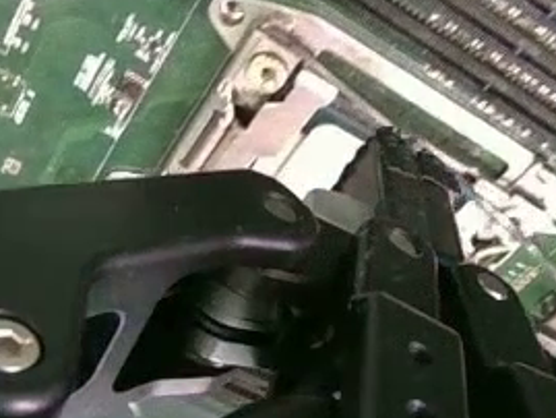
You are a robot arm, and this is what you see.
- the point at x=515, y=203 depth from viewpoint: 19.2 cm.
- proximity winner the point at x=321, y=406 vs the point at x=265, y=340: The point at x=321, y=406.
- front-most of the point at x=275, y=232, the point at x=544, y=228: The point at x=275, y=232.
- farthest of the point at x=325, y=178 and the point at x=135, y=224: The point at x=325, y=178.
- estimated 3D distance, the point at x=135, y=224 to the point at x=321, y=406: 2.9 cm.
- range the point at x=325, y=178 to the point at x=544, y=228: 5.7 cm.
